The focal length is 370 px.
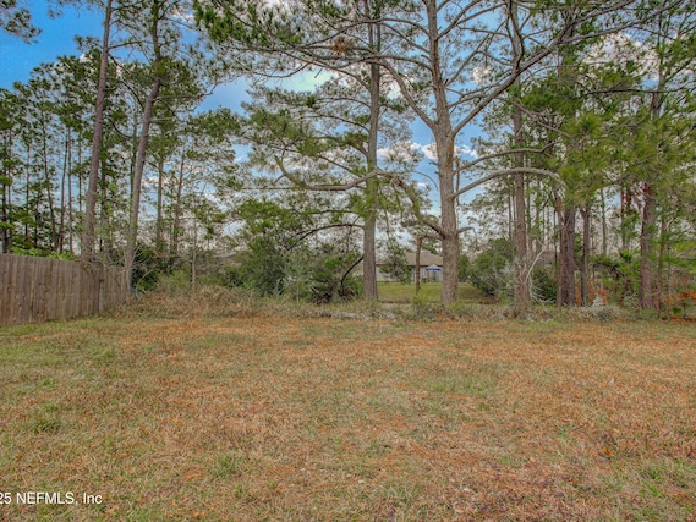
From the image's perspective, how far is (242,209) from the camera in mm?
10284

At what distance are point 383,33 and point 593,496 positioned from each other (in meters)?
10.5

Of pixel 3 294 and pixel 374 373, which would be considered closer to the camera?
pixel 374 373

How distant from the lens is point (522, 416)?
243 centimetres

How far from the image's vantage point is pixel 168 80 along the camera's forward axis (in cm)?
1053

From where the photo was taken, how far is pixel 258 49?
6879mm

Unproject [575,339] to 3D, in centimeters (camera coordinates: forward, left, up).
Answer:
(550, -345, -118)

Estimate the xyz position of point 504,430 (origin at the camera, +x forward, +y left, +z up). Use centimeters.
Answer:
(222, -95, -103)

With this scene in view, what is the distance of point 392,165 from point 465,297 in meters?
11.1

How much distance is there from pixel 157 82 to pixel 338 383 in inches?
428

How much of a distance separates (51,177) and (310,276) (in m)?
12.9

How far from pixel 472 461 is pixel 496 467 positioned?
0.37ft

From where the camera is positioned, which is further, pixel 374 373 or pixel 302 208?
pixel 302 208

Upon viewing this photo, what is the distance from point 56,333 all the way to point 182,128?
7.96 m

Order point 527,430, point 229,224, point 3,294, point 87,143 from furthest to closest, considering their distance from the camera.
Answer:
point 87,143, point 229,224, point 3,294, point 527,430

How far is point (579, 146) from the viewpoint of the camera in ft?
21.0

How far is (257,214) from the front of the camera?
34.3ft

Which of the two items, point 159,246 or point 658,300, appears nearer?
point 658,300

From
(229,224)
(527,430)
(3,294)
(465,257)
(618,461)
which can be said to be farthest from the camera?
(465,257)

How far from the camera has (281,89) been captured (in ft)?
35.2

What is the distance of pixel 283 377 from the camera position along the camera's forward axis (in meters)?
3.44

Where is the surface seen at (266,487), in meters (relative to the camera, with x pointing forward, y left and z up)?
(1.65, 0.36, -1.00)

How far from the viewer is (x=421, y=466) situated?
1.81 meters
